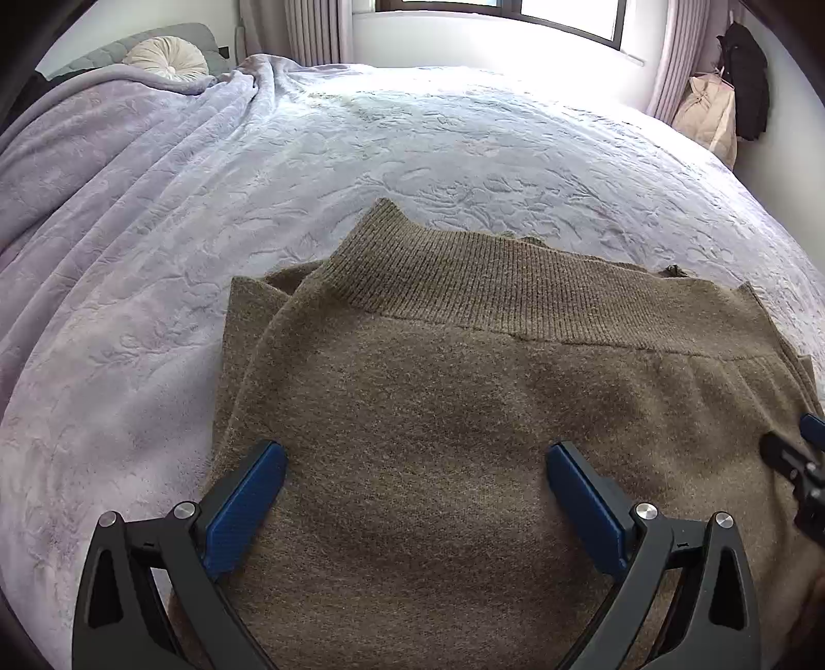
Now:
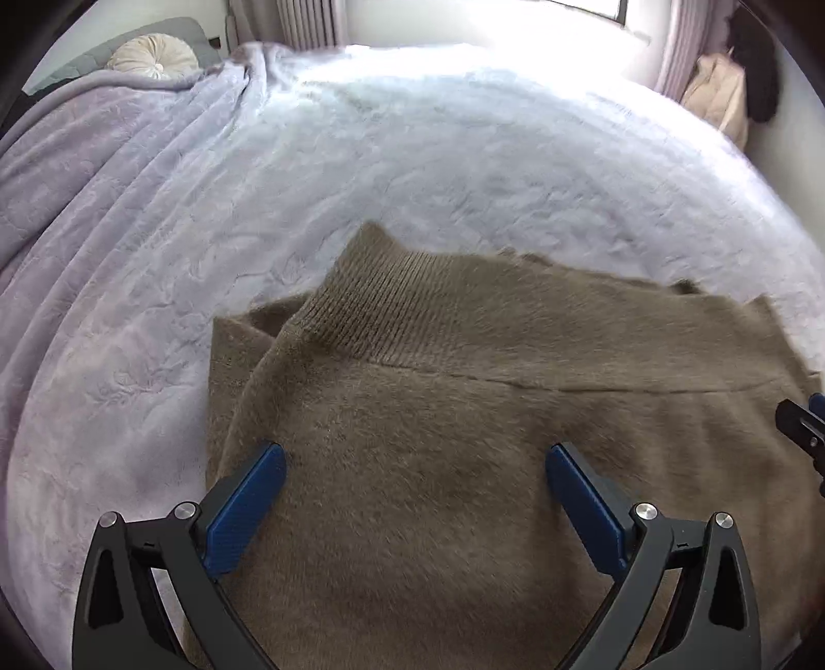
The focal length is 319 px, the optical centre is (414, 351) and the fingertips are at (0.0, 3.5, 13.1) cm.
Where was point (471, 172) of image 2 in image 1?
[472, 173]
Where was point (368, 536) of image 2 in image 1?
[381, 472]
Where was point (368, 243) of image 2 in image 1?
[382, 215]
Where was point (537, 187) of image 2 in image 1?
[532, 187]
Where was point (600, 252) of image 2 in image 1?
[592, 241]
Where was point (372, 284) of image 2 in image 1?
[385, 249]
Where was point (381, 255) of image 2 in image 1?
[394, 226]
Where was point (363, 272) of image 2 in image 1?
[378, 239]
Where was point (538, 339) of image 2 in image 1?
[537, 302]
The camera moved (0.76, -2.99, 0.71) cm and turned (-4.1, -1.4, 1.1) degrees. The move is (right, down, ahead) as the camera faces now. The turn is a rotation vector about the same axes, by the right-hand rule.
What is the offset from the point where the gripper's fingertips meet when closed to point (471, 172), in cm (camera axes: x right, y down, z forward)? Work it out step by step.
Match in image 1: (472, 173)
Lens distortion: too large to triangulate
Estimated depth ≈ 22.0 cm
Right of the camera ≈ 4.4 cm
Down from the camera ≈ -14.1 cm
Offset = (right, down, depth) − fingertips = (4.4, -14.1, 22.0) − (0.0, 3.5, 13.1) = (4.4, -17.6, 8.9) cm
Between the fingers? no
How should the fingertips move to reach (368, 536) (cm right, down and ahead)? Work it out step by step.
Match in image 1: (381, 472)
Lens distortion: too large to triangulate
Estimated depth ≈ 9.4 cm
Right of the camera ≈ -1.6 cm
Down from the camera ≈ 6.2 cm
Offset = (right, down, depth) − fingertips = (-1.6, 6.2, 9.4) − (0.0, 3.5, 13.1) = (-1.6, 2.7, -3.7) cm
Between the fingers? maybe
